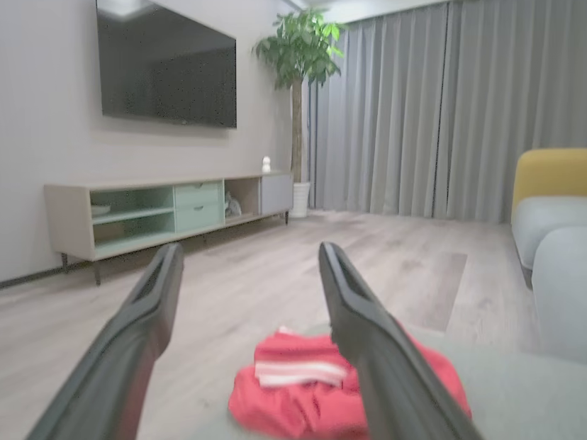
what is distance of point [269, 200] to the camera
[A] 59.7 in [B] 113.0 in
[B] 113.0 in
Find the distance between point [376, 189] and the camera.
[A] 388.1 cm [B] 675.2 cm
[A] 388.1 cm
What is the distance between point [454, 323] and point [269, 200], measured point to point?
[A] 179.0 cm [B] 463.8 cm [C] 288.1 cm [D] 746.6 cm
[A] 179.0 cm
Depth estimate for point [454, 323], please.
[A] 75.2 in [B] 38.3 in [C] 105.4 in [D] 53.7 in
[D] 53.7 in
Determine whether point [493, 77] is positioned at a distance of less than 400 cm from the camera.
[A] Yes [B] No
[A] Yes
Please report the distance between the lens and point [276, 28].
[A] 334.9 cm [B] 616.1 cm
[A] 334.9 cm
